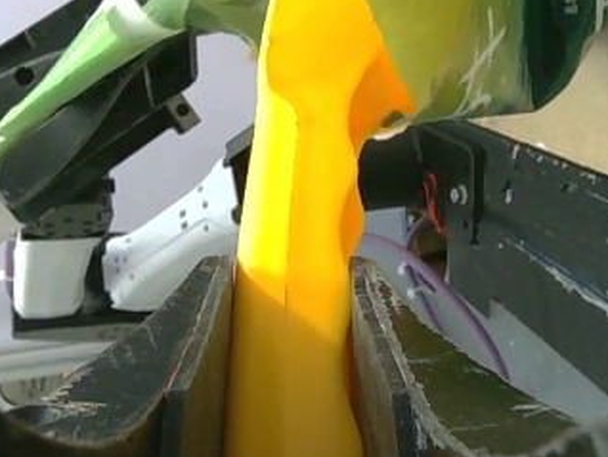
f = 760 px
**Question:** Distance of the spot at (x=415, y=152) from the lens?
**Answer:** 56.9 cm.

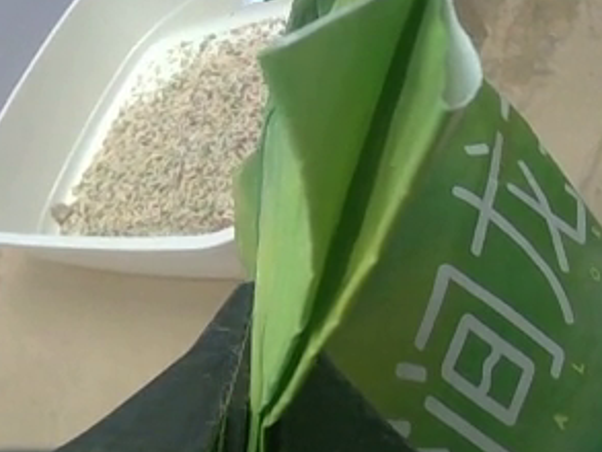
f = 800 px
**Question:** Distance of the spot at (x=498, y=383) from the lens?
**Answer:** 17.4 cm.

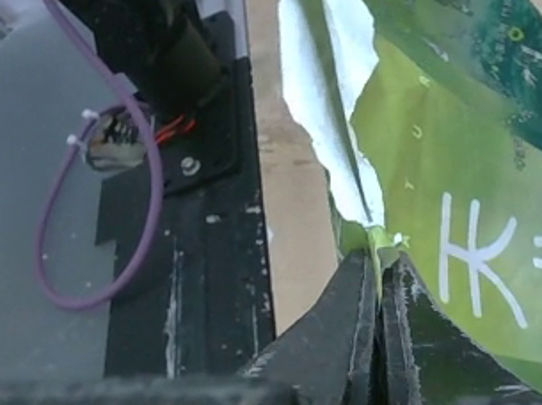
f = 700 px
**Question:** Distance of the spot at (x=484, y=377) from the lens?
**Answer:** 7.8 cm.

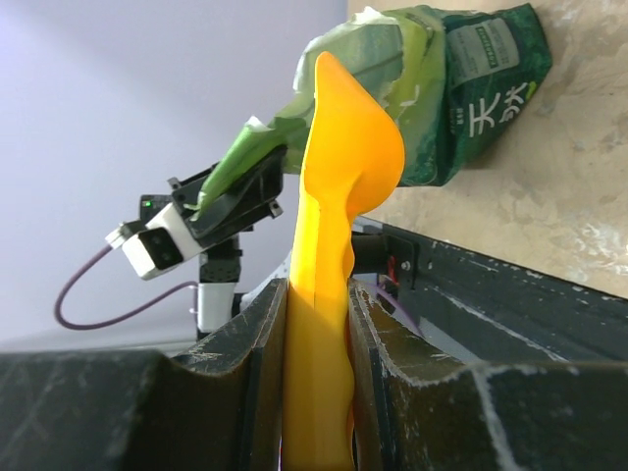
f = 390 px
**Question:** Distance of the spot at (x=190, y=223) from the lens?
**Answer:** 37.1 cm.

